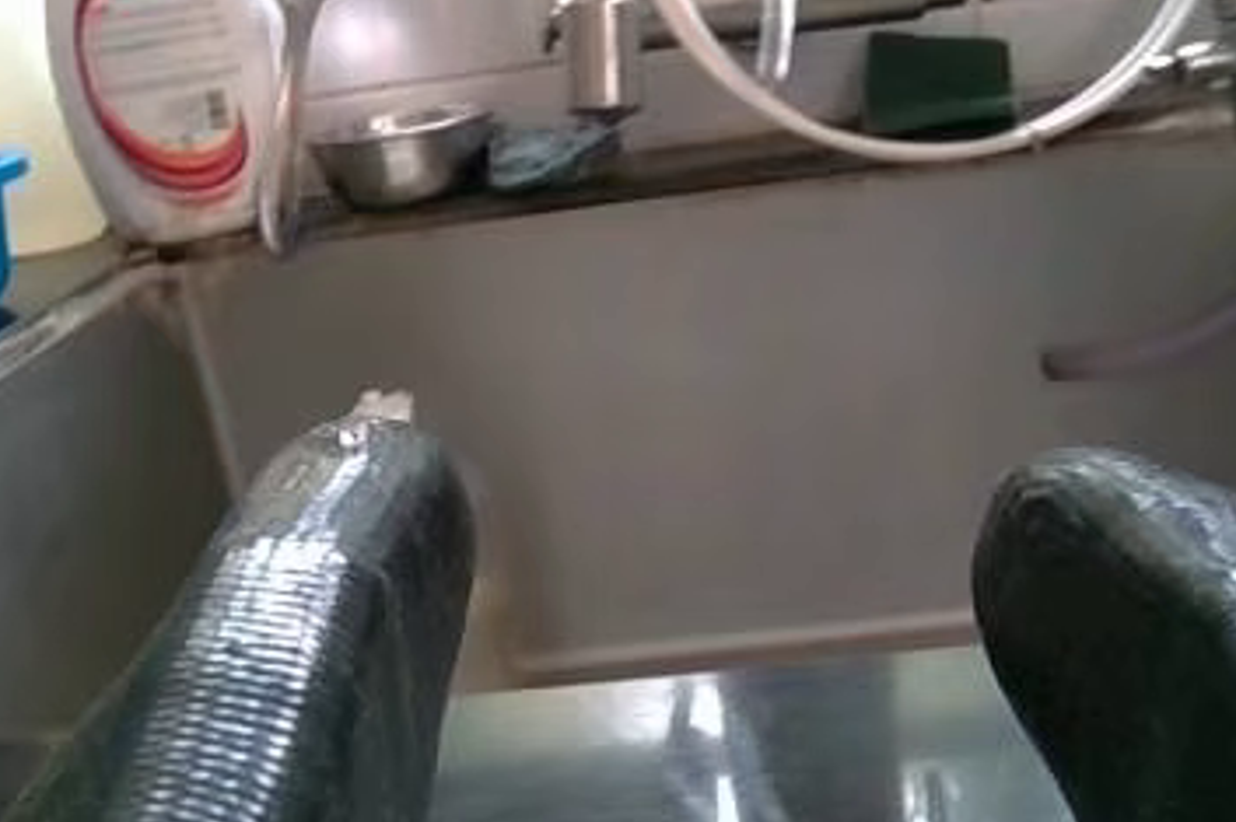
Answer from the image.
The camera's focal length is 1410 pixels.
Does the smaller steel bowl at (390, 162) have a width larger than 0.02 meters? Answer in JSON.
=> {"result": true}
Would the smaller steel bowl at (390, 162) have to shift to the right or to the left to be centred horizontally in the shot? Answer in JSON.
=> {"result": "right"}
